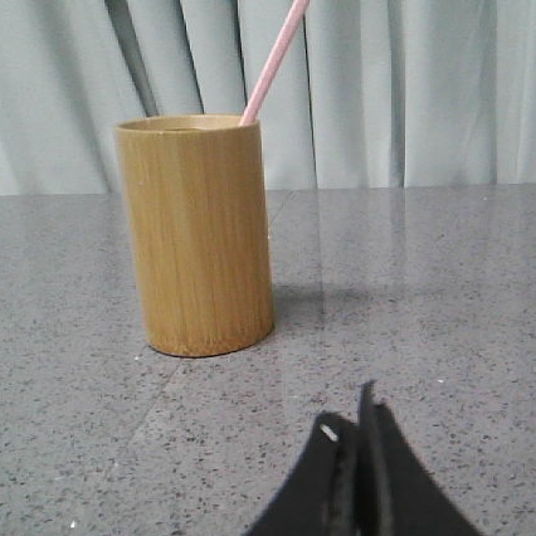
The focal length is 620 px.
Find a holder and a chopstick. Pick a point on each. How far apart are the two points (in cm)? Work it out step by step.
Holder: pixel (198, 234), depth ≈ 33.9 cm
Chopstick: pixel (273, 58), depth ≈ 33.9 cm
Difference across the image ≈ 10.5 cm
Depth difference = 33.9 − 33.9 = 0.0 cm
Straight-line distance = √(difference across the image² + depth difference²) = √(10.5² + 0.0²) = 10.5 cm
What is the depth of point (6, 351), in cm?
38.5
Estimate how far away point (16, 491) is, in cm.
26.2
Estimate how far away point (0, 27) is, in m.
0.72
